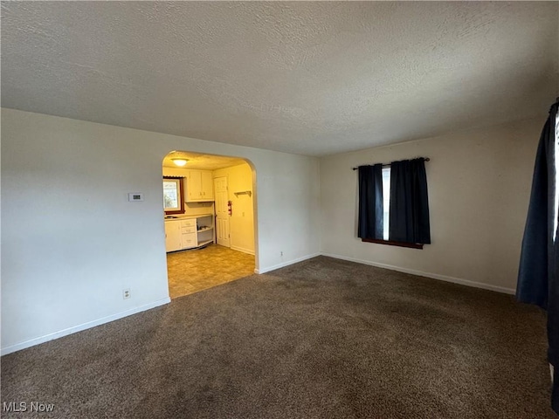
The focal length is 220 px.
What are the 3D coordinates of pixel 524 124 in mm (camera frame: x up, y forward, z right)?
(1107, 2912, 3184)

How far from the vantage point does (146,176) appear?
2.92 metres

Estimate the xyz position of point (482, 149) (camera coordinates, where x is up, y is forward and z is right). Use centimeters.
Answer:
(86, 322, 292)

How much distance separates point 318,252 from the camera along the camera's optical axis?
5.42m

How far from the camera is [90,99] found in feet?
6.55

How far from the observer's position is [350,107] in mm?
2318

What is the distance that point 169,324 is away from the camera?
256 cm

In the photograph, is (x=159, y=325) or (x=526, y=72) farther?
(x=159, y=325)

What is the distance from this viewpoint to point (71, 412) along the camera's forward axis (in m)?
1.50

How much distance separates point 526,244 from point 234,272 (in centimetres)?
395

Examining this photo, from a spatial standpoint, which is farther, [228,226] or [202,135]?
[228,226]

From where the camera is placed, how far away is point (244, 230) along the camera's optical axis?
5922 millimetres

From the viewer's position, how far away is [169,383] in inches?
67.6

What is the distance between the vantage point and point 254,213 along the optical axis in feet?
13.9

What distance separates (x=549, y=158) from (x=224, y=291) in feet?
12.3

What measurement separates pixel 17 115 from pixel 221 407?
3.18 m

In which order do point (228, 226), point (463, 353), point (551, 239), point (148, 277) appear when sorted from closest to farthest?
point (551, 239)
point (463, 353)
point (148, 277)
point (228, 226)

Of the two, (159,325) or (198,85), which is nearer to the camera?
(198,85)

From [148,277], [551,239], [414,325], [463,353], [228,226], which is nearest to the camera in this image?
[551,239]

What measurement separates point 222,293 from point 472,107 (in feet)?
12.7

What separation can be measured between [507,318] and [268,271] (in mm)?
3273

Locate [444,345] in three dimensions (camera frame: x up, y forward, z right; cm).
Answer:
(-126, 208, 153)

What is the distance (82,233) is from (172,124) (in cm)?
159
